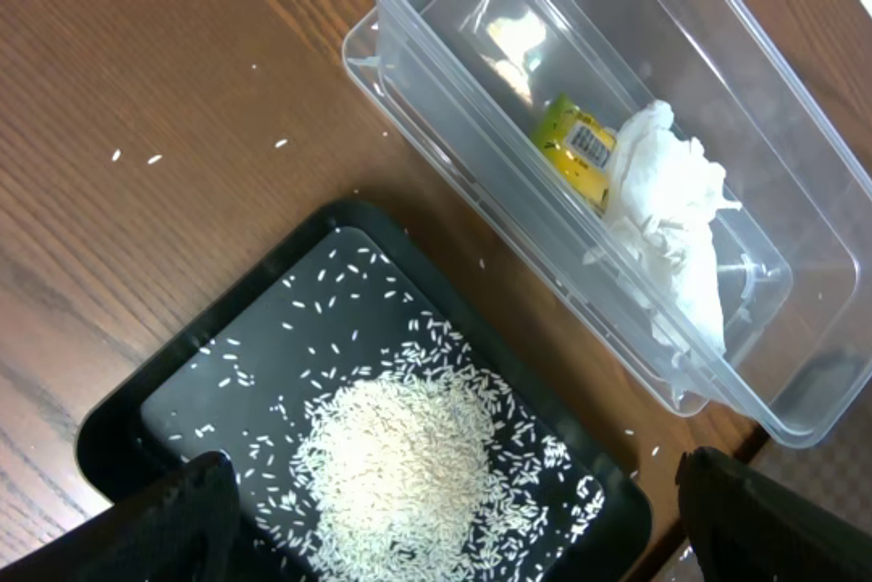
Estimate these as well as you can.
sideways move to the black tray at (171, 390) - left 15 cm
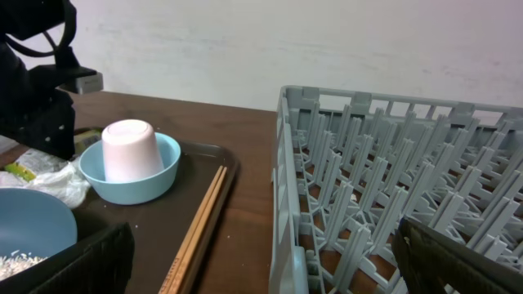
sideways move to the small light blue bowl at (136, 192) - left 14 cm
